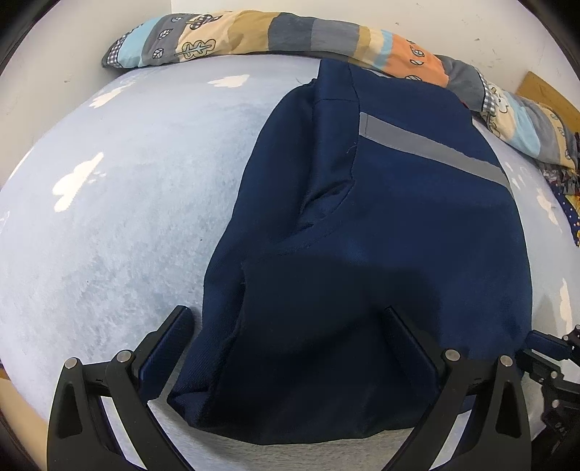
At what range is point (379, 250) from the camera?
0.116m

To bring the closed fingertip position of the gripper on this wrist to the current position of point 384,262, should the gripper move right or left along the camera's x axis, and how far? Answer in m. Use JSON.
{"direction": "right", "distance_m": 0.052}

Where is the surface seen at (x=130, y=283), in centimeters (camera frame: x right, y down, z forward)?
(-10.7, 2.6, 12.2)

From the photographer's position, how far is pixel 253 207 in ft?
0.383

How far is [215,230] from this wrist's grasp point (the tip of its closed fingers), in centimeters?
6.8

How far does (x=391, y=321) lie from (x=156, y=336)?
0.104 metres

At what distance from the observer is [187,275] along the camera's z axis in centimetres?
12.9

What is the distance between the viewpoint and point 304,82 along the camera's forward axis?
1.029 feet

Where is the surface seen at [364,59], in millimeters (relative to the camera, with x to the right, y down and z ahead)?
(193, -468, 400)

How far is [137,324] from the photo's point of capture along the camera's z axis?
109 mm

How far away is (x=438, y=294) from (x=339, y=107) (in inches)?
5.71

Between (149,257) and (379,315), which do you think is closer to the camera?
(379,315)

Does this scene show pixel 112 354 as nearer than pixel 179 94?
Yes

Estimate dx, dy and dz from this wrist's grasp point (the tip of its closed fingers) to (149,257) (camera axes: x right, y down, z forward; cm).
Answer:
(-9.6, -2.6, 0.2)

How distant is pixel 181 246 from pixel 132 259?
0.040 meters

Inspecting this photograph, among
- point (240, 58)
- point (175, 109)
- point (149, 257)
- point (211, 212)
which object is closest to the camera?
point (149, 257)

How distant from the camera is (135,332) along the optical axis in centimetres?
10.6

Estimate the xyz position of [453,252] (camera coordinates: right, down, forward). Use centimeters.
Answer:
(10.6, 0.6, 11.6)

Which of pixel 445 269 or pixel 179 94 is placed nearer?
pixel 445 269

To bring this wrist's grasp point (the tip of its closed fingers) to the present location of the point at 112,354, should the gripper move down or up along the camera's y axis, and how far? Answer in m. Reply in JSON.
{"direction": "down", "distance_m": 0.036}

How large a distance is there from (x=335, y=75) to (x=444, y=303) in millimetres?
208

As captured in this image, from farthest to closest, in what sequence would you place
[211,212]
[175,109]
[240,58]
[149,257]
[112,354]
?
[240,58] → [175,109] → [211,212] → [149,257] → [112,354]

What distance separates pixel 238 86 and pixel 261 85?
1.46 inches

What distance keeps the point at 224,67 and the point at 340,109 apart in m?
0.416

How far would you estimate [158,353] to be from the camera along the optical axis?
0.067 m

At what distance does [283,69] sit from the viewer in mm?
361

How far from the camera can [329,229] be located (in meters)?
0.119
